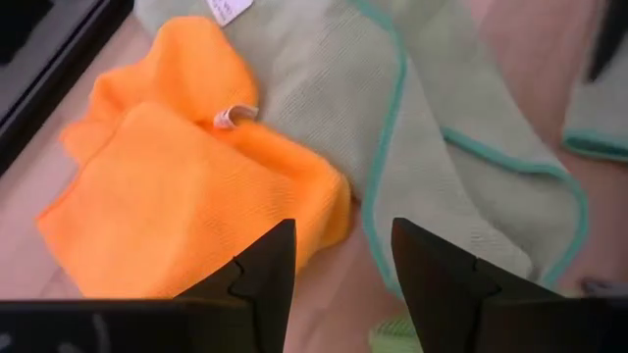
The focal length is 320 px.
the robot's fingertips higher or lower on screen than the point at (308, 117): lower
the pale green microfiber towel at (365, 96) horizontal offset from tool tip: 2 cm right
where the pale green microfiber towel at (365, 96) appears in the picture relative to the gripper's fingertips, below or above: above
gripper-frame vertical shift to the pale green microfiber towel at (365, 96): 4 cm up
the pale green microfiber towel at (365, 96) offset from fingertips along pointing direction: 10 cm
